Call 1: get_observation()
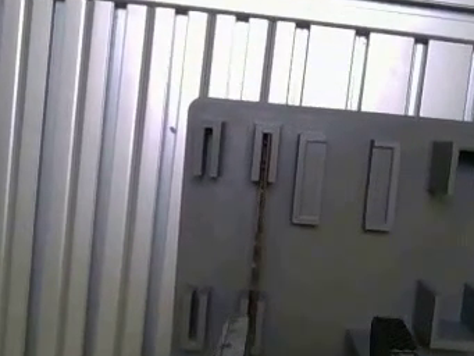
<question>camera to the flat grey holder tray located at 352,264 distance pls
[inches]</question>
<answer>14.1 inches</answer>
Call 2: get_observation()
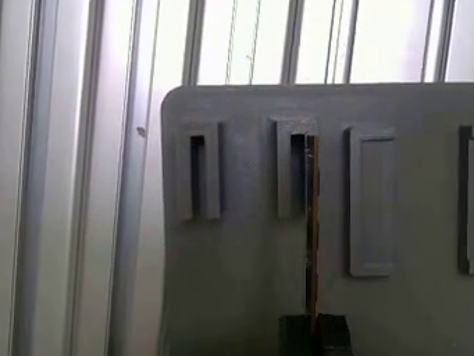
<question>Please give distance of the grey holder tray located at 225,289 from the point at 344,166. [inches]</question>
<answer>2.7 inches</answer>
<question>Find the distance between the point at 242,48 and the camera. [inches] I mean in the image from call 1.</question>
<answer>14.2 inches</answer>
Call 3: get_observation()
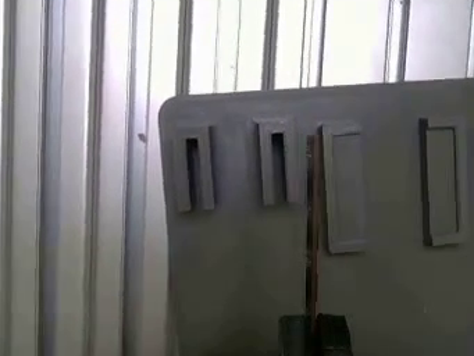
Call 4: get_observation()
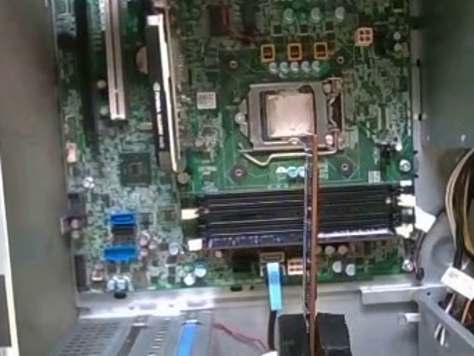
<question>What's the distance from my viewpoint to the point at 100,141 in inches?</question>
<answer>15.3 inches</answer>
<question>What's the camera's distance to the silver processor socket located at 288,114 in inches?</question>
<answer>15.0 inches</answer>
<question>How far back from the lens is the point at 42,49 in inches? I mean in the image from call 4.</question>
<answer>14.3 inches</answer>
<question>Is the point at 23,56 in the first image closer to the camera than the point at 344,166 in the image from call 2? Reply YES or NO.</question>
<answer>NO</answer>
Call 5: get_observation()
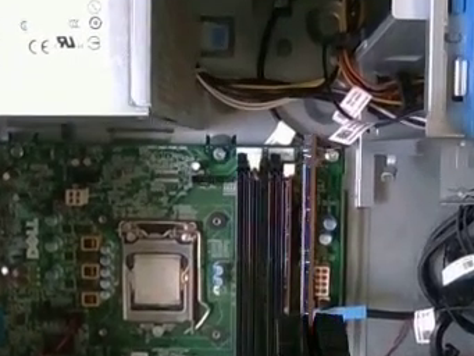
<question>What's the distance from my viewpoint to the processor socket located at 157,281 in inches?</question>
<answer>14.1 inches</answer>
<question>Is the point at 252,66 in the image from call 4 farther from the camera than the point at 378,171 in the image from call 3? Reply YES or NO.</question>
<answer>YES</answer>
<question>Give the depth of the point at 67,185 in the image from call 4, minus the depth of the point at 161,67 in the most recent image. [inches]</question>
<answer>5.9 inches</answer>
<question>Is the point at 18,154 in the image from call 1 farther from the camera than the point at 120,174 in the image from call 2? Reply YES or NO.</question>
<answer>YES</answer>
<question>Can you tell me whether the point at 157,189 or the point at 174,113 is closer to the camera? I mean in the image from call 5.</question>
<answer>the point at 174,113</answer>
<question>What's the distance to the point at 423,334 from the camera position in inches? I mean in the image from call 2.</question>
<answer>8.7 inches</answer>
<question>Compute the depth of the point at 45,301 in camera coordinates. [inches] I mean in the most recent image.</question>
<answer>14.5 inches</answer>
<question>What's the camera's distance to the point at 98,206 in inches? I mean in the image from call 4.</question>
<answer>15.4 inches</answer>
